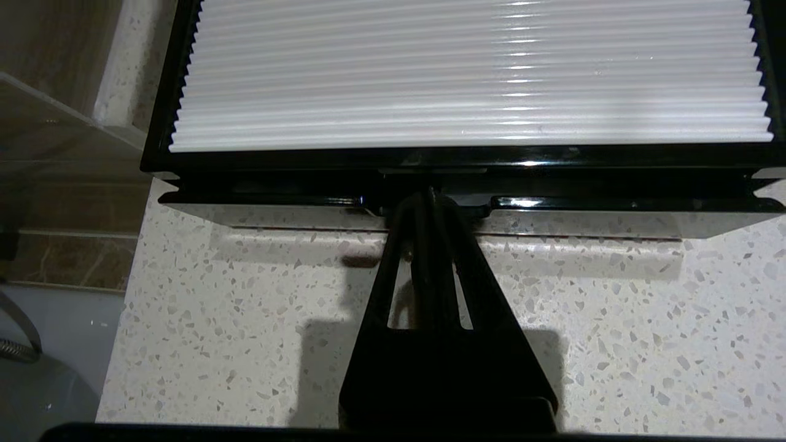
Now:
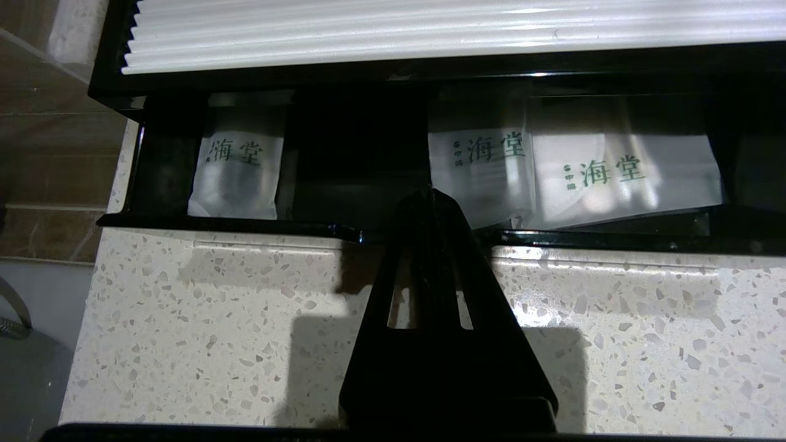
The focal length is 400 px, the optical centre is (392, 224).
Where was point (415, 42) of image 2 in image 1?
[423, 132]
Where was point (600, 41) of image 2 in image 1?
[577, 137]
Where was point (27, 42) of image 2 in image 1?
[75, 109]
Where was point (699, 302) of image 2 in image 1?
[673, 343]
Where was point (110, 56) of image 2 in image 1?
[158, 135]
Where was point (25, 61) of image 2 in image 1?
[74, 126]
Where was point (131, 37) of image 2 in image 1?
[177, 118]
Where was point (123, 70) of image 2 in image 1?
[169, 147]
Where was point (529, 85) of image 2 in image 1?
[519, 170]
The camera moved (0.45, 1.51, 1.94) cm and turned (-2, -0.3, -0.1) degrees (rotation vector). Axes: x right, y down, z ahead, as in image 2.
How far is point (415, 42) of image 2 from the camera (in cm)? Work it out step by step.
In image 1: (423, 132)
Lens distortion: small
Without the rotation = (423, 132) rotated by (2, 0.3, 0.1) degrees = (426, 117)
Disparity in y = 117 - 42 = 75 px
Pixels from centre = 117 - 224 = -107 px
Depth = (focal length × move down - pixels from centre × move ahead) / disparity = (400 × 1.51 - (-107) × 1.94) / 75 = (604 - (-207.58)) / 75 = 811.58 / 75 = 10.8 cm
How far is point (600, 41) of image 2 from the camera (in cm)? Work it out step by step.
In image 1: (577, 137)
Lens distortion: small
Without the rotation = (577, 137) rotated by (2, 0.3, 0.1) degrees = (581, 122)
Disparity in y = 122 - 41 = 81 px
Pixels from centre = 122 - 224 = -102 px
Depth = (focal length × move down - pixels from centre × move ahead) / disparity = (400 × 1.51 - (-102) × 1.94) / 81 = (604 - (-197.88)) / 81 = 801.88 / 81 = 9.9 cm
